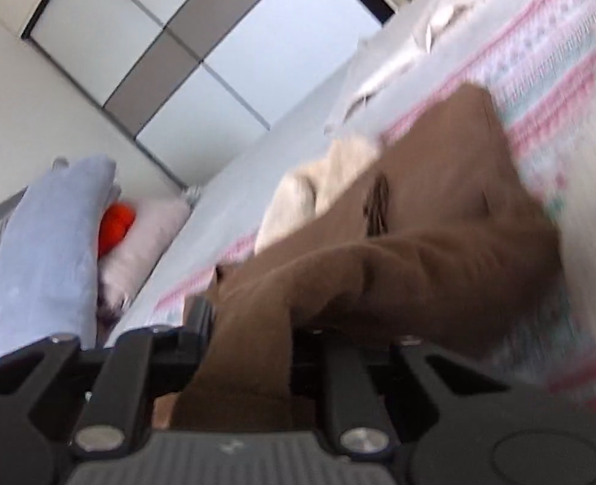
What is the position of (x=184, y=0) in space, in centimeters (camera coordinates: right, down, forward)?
(-59.2, -131.7, 215.2)

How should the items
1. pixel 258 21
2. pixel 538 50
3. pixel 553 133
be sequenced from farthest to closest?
pixel 258 21 > pixel 538 50 > pixel 553 133

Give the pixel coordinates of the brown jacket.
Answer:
[438,236]

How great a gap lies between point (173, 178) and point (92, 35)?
106.7 cm

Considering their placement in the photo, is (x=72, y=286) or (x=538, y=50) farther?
(x=72, y=286)

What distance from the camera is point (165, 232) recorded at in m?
1.608

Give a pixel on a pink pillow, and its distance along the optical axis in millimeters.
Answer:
(141, 248), 1498 millimeters

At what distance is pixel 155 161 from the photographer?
2777mm

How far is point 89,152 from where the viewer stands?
2.390m

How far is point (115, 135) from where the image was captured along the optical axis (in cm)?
260.1

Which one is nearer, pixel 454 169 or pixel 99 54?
pixel 454 169

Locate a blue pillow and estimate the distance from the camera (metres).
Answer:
(50, 248), 1.286 metres

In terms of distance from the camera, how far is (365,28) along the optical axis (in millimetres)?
2120

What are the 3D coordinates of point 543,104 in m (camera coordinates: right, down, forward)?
(0.271, -0.141, 0.421)

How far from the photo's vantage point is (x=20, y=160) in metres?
2.013

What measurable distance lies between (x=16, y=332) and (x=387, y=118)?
117.2cm

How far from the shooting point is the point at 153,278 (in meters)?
1.398

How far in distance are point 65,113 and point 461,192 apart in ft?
8.610

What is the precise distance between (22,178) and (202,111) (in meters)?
1.114

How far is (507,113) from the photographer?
1.560 ft
